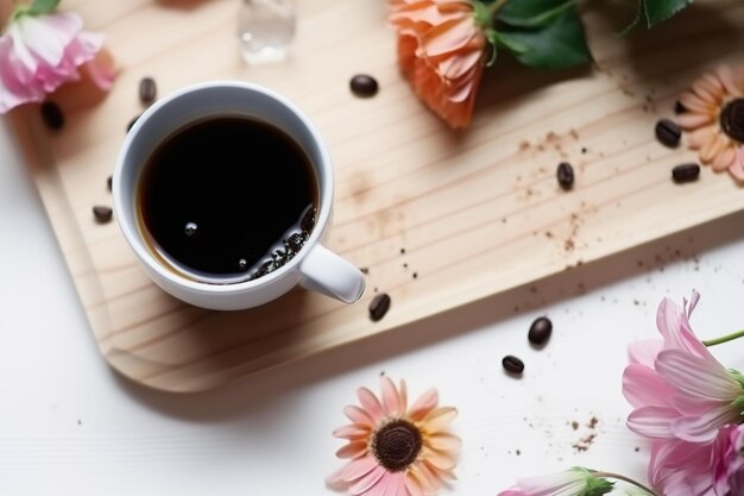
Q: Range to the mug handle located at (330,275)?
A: Measured from the camera, the mug handle located at (330,275) is 64.9 centimetres away.
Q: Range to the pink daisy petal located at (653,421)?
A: Measured from the camera, the pink daisy petal located at (653,421) is 69.4 centimetres away.
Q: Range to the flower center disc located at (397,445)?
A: Measured from the camera, the flower center disc located at (397,445) is 71.5 centimetres away.
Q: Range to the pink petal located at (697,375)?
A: Measured from the camera, the pink petal located at (697,375) is 67.4 centimetres away.
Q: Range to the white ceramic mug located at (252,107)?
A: Measured from the camera, the white ceramic mug located at (252,107) is 69.2 centimetres away.
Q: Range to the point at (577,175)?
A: Measured from the camera, the point at (577,175) is 73.2 centimetres away.
